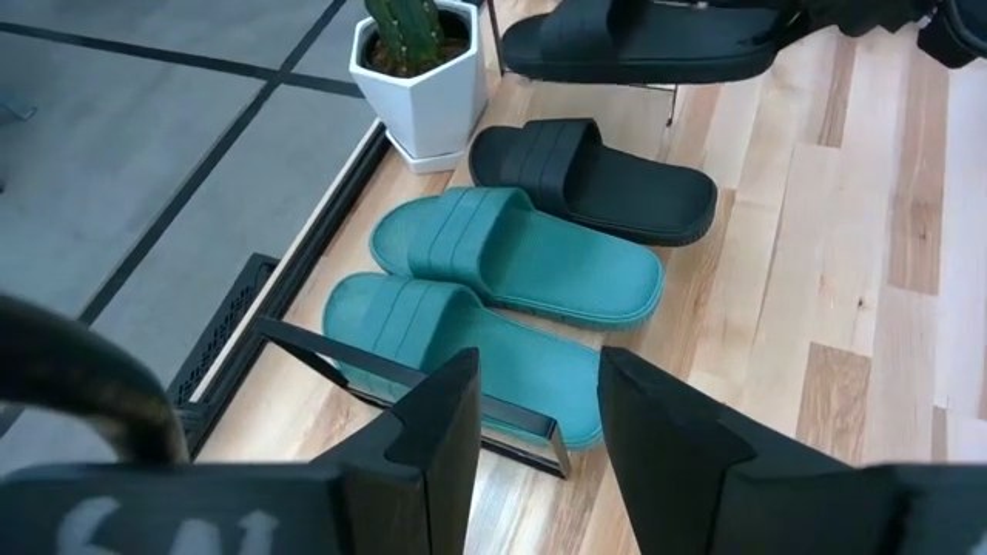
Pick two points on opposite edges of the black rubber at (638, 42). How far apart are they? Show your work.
Actual size ≈ 24.0 cm
Edge pixels: (503, 42), (773, 42)
Size in pixels = 773 − 503 = 270 px
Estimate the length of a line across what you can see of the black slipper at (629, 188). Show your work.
Actual size ≈ 23.6 cm
Edge pixels: (480, 132), (711, 219)
Size in pixels = √((711 − 480)² + (219 − 132)²) = 247 px
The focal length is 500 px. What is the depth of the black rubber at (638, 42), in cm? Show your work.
Distance = focal length × actual size ÷ size in pixels = 500 × 24.0 ÷ 270 = 44.4 cm
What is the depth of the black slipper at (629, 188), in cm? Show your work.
Distance = focal length × actual size ÷ size in pixels = 500 × 23.6 ÷ 247 = 47.8 cm
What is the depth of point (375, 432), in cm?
6.7
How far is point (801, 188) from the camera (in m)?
0.50
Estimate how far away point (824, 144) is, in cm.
52.3
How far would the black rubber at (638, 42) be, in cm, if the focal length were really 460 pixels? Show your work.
Distance = focal length × actual size ÷ size in pixels = 460 × 24.0 ÷ 270 = 40.9 cm
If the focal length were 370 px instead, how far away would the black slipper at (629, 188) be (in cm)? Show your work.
Distance = focal length × actual size ÷ size in pixels = 370 × 23.6 ÷ 247 = 35.4 cm
